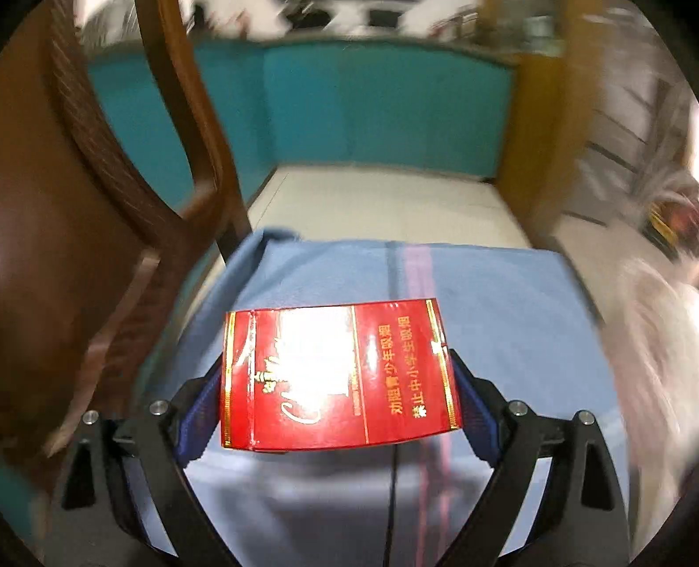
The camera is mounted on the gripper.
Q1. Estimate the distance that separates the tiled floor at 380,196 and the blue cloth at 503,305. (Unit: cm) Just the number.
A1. 108.2

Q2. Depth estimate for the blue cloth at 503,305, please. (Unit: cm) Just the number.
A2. 22.1

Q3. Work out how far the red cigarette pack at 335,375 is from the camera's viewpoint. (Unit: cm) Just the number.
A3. 9.2

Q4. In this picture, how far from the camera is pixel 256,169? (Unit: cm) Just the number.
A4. 114.6

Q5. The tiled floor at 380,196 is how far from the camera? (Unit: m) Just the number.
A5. 1.215

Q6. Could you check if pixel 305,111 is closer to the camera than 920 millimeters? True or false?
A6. False.

